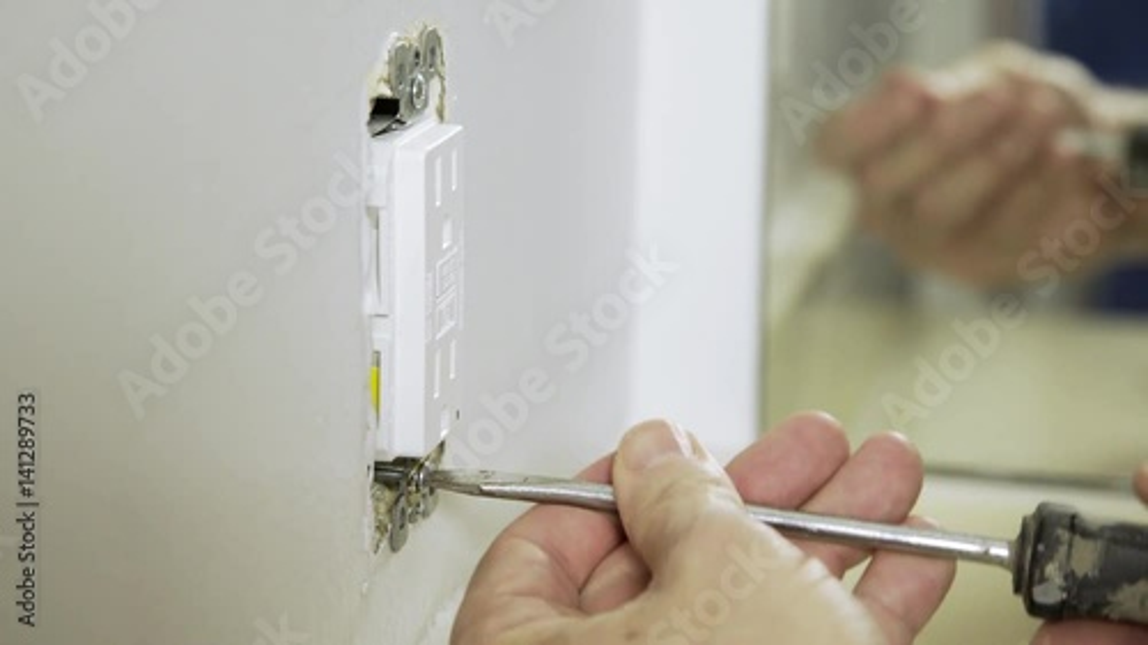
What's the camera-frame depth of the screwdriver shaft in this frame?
47.2 cm
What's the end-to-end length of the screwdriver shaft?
10.5 cm
